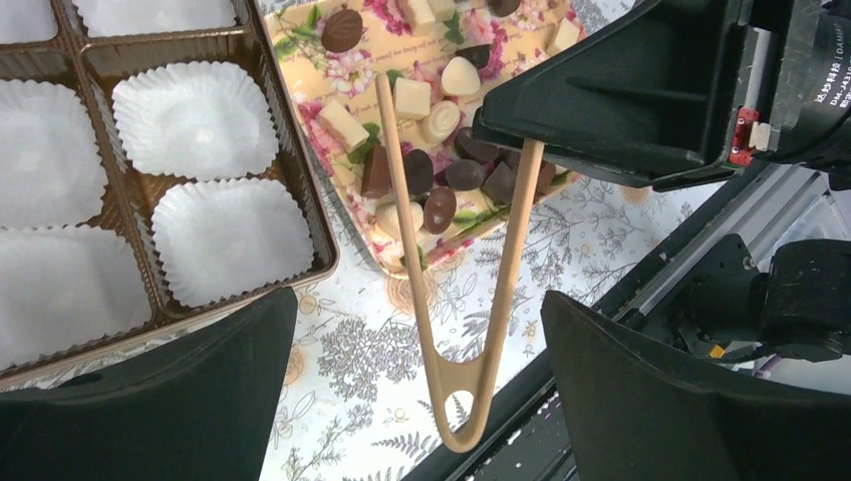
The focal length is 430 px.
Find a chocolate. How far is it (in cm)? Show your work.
Pixel: (419, 172)
Opposite edges: (416, 149), (422, 195)
Apparent size = sqrt((422 - 416)^2 + (195 - 149)^2) = 46 px
Physical size: about 3.5 cm
Depth = focal length * physical size / apparent size = 430 * 3.5 / 46 = 32.7 cm
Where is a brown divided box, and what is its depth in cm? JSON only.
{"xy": [293, 150], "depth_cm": 26.4}
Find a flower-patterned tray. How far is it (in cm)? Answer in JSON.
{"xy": [347, 75], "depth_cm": 32.8}
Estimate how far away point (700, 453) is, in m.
0.065
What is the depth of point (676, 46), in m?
0.166
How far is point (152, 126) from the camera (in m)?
0.272
